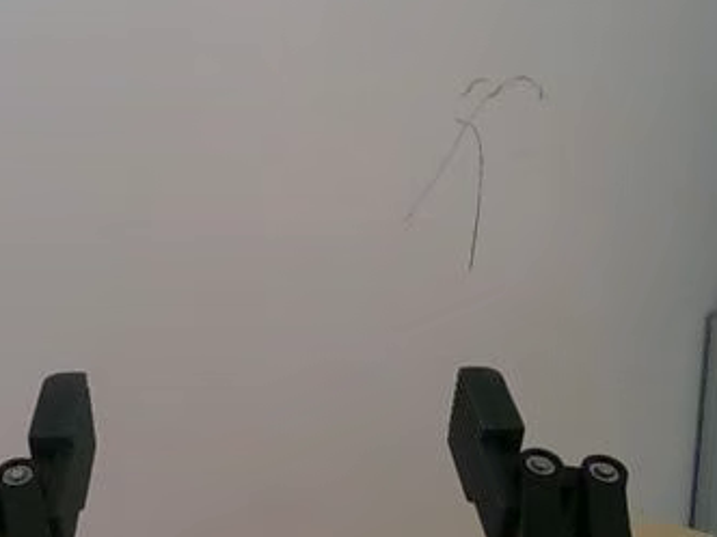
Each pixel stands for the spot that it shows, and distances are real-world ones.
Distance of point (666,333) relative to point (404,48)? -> ~48.7 cm.
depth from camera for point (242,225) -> ~47.9 cm.
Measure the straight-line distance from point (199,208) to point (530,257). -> ~33.2 cm.
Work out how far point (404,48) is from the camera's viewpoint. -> ~56.1 cm.
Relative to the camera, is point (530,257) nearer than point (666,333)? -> Yep.
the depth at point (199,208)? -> ~45.5 cm.
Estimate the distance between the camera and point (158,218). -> ~43.6 cm.
